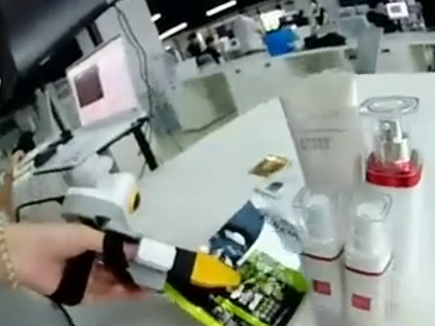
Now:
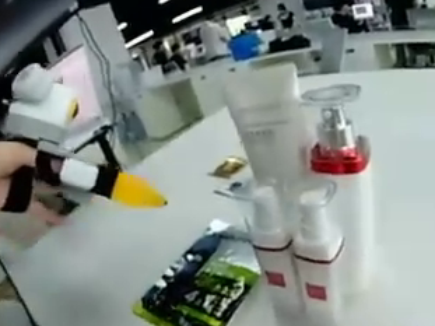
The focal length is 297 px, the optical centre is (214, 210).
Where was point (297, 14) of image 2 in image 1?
[330, 11]
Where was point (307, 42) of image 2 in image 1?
[342, 40]
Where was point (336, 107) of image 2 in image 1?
[393, 119]
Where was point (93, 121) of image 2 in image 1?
[129, 112]
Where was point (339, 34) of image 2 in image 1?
[374, 33]
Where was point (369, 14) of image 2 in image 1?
[404, 14]
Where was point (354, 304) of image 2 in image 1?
[395, 314]
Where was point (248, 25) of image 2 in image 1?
[282, 20]
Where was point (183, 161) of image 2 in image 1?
[222, 157]
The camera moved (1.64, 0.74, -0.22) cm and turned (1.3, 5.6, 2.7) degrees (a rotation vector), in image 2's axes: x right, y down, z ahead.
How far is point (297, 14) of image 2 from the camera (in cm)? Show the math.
In image 1: (330, 11)
Lens distortion: too large to triangulate
Depth by eye ≈ 430.7 cm
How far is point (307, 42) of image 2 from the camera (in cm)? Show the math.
In image 1: (342, 40)
Lens distortion: too large to triangulate
Depth by eye ≈ 219.7 cm
